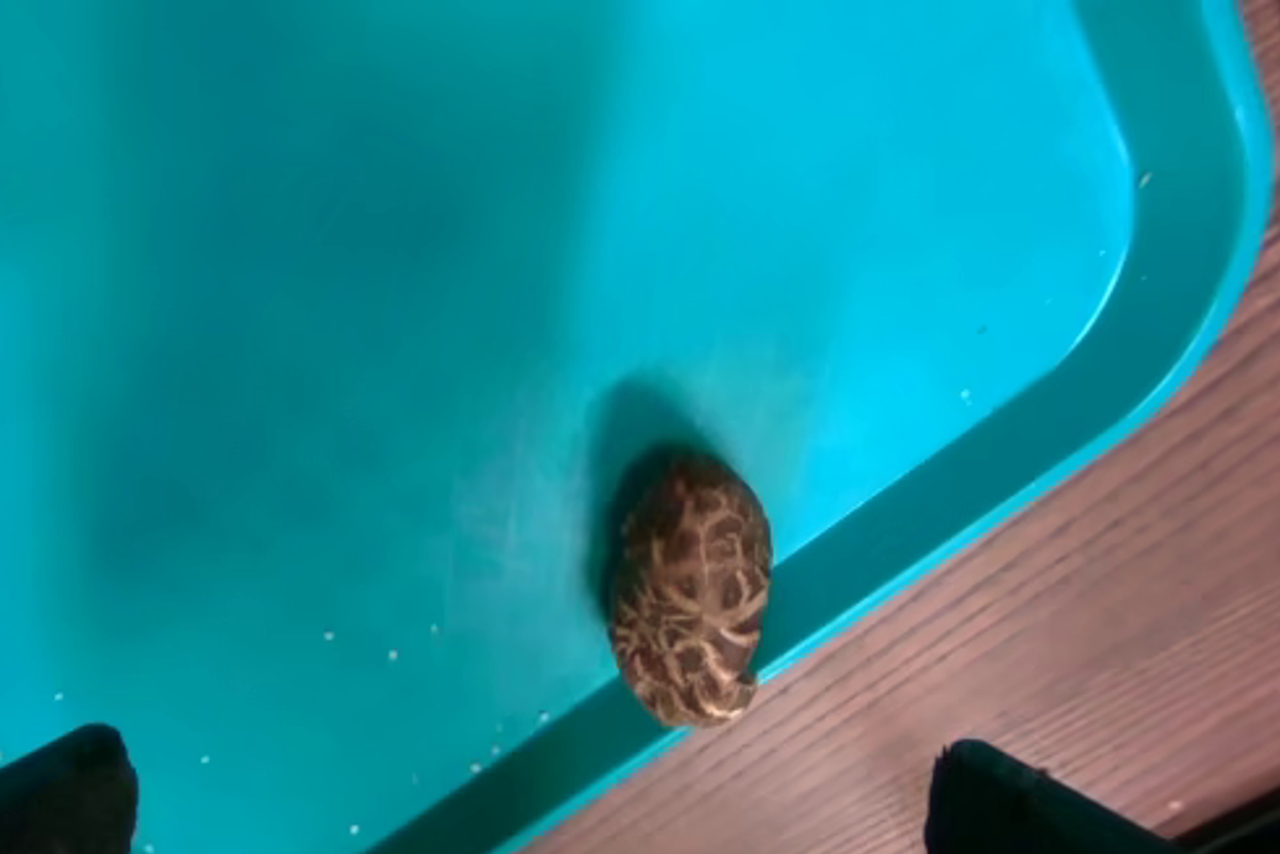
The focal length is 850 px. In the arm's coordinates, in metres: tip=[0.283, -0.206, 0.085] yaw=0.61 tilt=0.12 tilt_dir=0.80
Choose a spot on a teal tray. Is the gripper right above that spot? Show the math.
Teal tray: pixel (223, 299)
Spot straight below the gripper: (481, 450)
Gap right in the picture ≈ -0.048 m
Gap up in the picture ≈ 0.033 m
Picture right, in the arm's axes = (cos(yaw), sin(yaw)) = (cos(0.61), sin(0.61)) = (0.820, 0.573)
Picture up, in the arm's axes = (-sin(yaw), cos(yaw)) = (-0.573, 0.820)
Move = gap right × picture right + gap up × picture up = -0.048 × (0.820, 0.573) + 0.033 × (-0.573, 0.820) = (-0.058, 0.000) m
Goal = tip + move = (0.283, -0.206) + (-0.058, 0.000) = (0.225, -0.206) m
Length of the move = √((-0.058)² + 0.000²) = 0.058 m
Lined up (within 0.02 m)? 0.058 ≥ 0.02, so no
